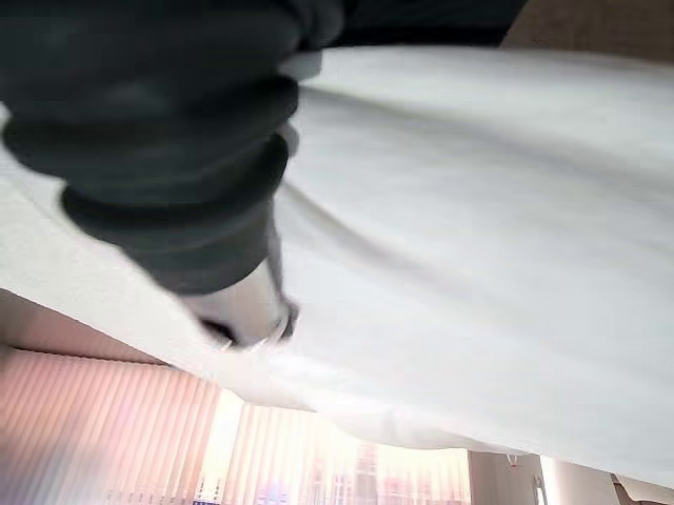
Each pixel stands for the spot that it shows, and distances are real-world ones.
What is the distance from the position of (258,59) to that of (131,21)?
3.6 cm

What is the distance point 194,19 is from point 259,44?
0.020 metres

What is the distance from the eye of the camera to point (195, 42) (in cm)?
9.7

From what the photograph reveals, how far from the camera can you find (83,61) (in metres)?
0.092

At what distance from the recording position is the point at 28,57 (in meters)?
0.091

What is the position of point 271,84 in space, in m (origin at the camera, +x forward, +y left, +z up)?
(0.115, 0.018, 0.063)

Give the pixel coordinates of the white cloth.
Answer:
(474, 263)

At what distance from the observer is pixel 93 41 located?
0.293 ft

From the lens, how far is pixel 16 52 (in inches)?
3.58

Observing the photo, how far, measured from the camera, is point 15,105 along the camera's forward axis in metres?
0.105

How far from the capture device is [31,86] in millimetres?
98

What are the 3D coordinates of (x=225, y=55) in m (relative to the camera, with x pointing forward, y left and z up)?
(0.101, 0.029, 0.064)

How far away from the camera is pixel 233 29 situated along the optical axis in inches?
3.87
